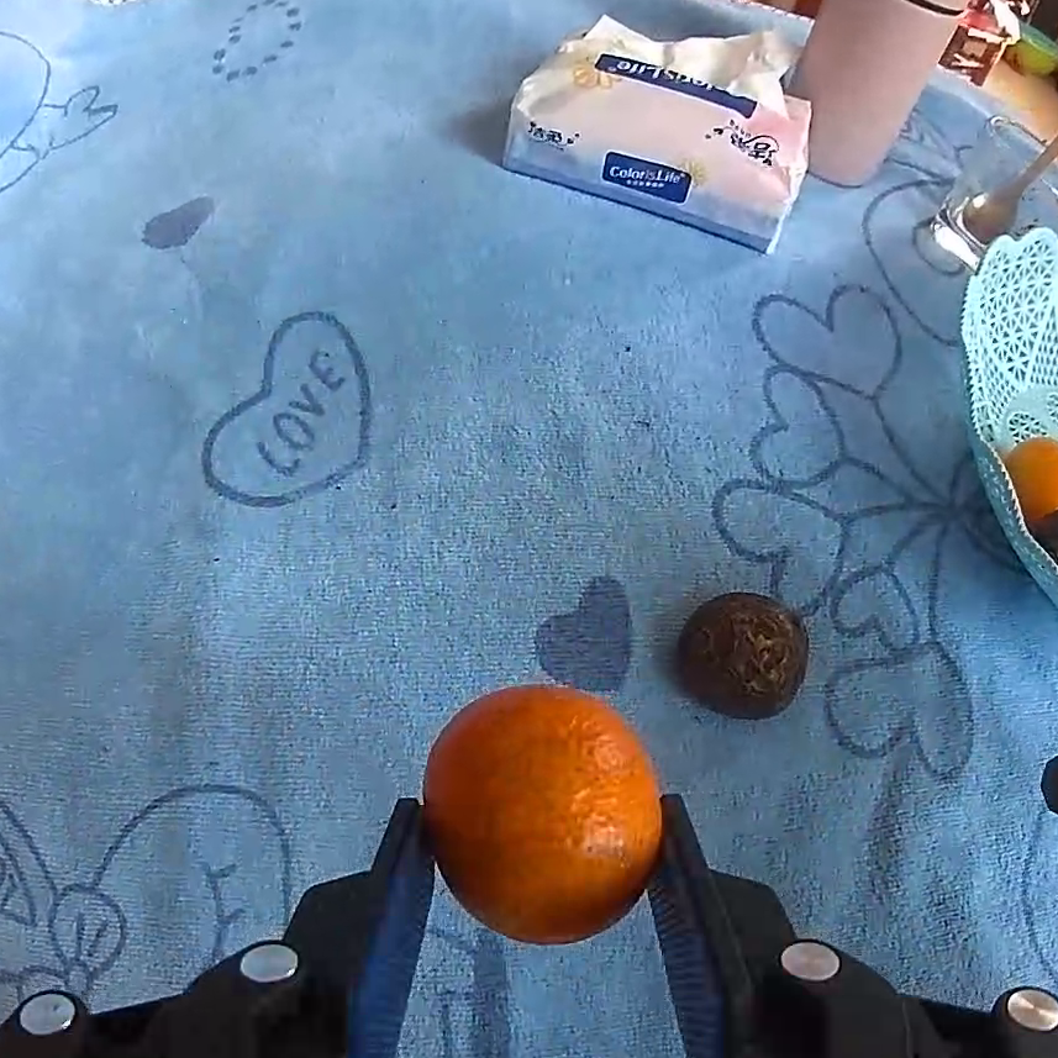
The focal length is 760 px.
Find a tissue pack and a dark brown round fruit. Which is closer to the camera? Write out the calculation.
Tissue pack: pixel (662, 132), depth ≈ 26.5 cm
Dark brown round fruit: pixel (742, 653), depth ≈ 21.8 cm
Depths: 21.8 < 26.5
Closer to the camera: dark brown round fruit
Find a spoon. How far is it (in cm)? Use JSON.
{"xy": [996, 199], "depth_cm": 30.1}
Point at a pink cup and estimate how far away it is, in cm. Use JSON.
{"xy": [879, 38], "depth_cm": 24.9}
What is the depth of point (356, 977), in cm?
7.6
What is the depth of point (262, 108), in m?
0.302
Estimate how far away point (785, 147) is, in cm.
26.8
